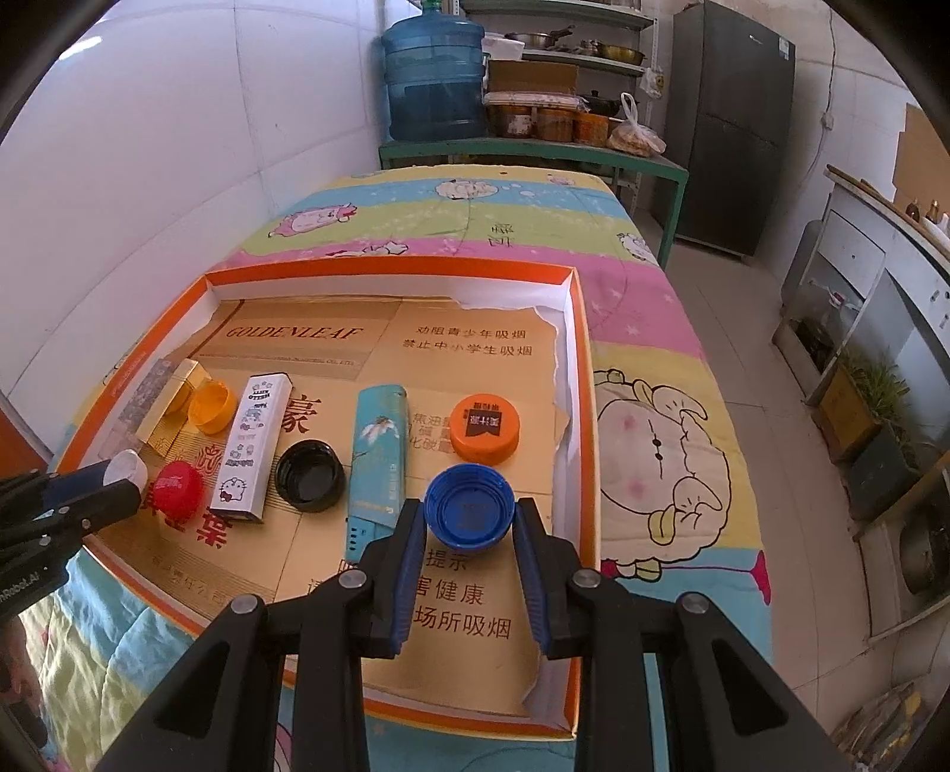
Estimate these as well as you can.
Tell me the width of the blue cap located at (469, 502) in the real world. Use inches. 1.2 inches.
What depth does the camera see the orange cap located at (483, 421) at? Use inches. 5.9 inches.
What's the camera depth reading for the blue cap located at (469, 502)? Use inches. 5.1 inches.
